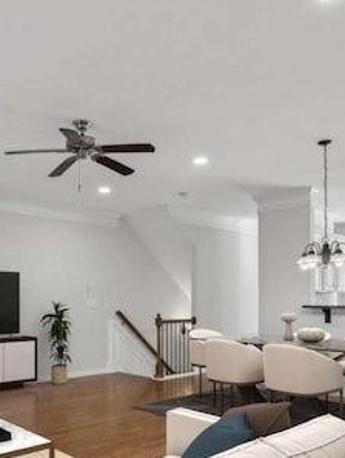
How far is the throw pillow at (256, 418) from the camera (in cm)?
177.3
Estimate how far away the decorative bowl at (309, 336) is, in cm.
467.2
